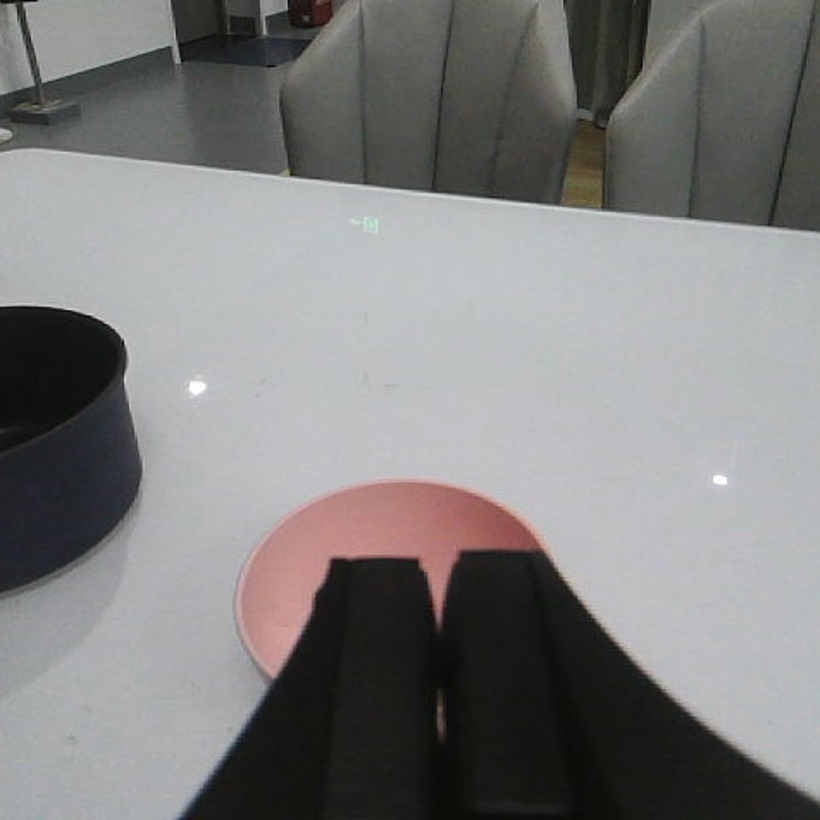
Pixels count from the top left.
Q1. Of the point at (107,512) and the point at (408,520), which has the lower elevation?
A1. The point at (107,512)

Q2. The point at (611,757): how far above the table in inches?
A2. 9.9 in

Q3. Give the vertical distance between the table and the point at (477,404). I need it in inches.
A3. 0.0 in

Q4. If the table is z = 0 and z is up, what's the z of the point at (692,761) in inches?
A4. 9.9 in

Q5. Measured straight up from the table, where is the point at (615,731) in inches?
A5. 9.8 in

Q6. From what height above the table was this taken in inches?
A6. 12.5 in

